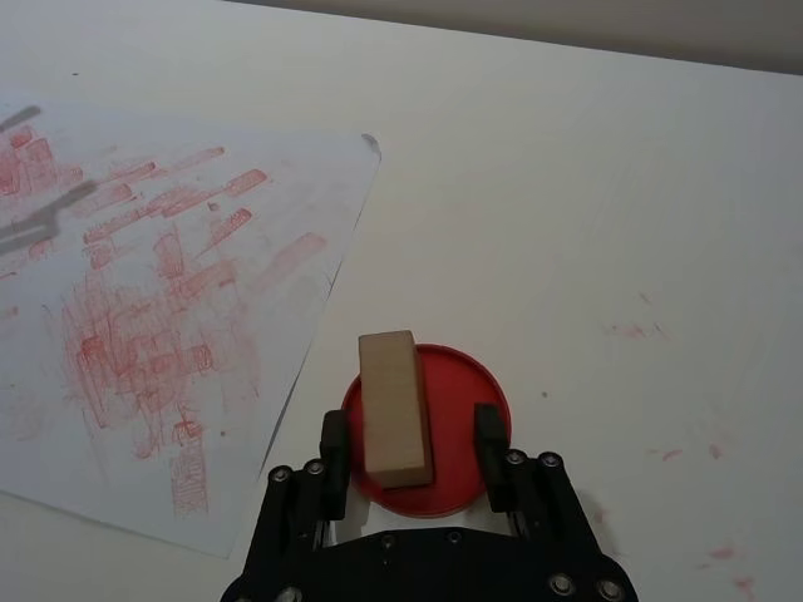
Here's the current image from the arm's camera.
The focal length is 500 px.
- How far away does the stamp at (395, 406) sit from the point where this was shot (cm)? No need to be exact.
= 15
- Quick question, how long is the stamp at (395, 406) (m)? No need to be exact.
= 0.05
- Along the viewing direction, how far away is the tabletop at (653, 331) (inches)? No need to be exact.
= 8
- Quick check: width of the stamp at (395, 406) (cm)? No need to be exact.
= 2
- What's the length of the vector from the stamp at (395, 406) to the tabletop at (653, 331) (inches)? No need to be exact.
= 5
